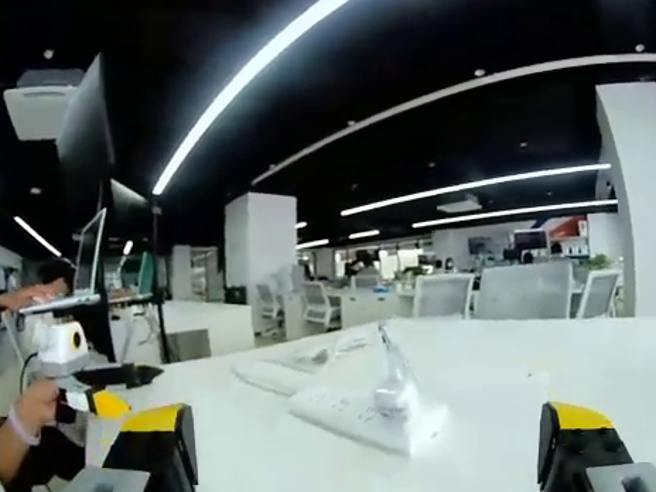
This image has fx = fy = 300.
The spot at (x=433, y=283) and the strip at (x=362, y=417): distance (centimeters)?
about 171.9 cm

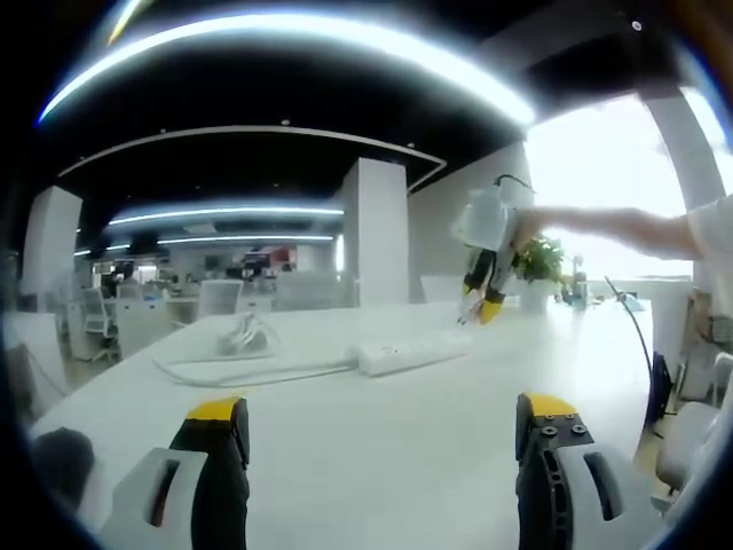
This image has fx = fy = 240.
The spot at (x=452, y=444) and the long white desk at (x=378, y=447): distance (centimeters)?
about 5.8 cm

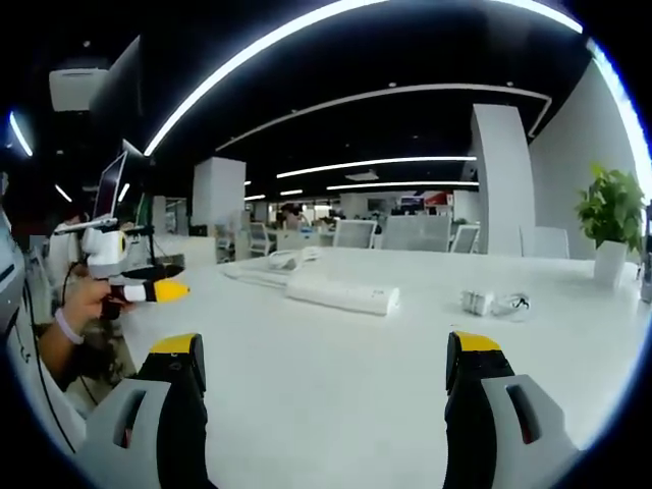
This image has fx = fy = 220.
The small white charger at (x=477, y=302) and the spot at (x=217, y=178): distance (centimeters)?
about 491.6 cm

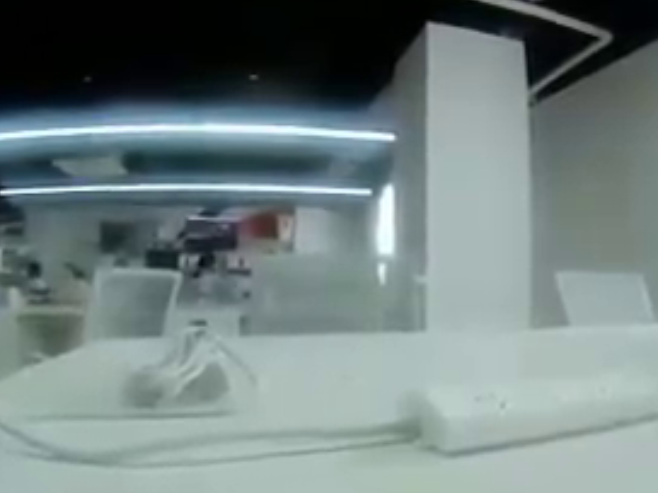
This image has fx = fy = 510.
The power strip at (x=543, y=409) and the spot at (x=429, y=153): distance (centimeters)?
about 283.7 cm

